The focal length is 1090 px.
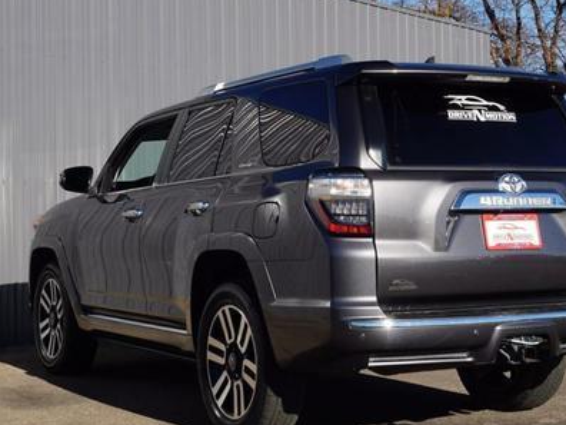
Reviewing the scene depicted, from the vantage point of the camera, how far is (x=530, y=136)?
18.5 ft

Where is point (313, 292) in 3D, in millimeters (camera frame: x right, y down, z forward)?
(142, 369, 5027)

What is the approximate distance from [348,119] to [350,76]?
0.77ft

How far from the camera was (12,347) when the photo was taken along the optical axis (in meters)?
10.2

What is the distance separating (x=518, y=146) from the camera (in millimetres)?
5560

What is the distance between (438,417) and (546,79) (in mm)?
2024

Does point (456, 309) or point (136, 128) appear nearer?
point (456, 309)

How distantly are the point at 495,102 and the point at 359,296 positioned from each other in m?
1.40

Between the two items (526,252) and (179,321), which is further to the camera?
(179,321)

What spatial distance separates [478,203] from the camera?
5.16 meters

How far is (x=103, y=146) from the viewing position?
1115cm

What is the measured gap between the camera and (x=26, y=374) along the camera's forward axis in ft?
28.0

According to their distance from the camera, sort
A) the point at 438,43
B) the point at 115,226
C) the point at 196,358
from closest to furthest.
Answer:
the point at 196,358, the point at 115,226, the point at 438,43

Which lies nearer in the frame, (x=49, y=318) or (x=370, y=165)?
(x=370, y=165)

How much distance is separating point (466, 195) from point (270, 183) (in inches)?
38.5

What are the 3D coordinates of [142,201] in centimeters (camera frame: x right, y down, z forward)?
(-89, -7, 697)

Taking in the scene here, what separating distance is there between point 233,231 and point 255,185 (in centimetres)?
27

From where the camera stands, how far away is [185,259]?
6.15m

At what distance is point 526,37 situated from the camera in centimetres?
3825

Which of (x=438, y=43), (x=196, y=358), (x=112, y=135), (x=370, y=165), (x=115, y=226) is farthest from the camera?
(x=438, y=43)

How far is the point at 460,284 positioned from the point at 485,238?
0.26m

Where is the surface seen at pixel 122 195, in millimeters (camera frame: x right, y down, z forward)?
(-1074, -115, 7336)

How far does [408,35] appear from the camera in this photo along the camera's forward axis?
1511cm
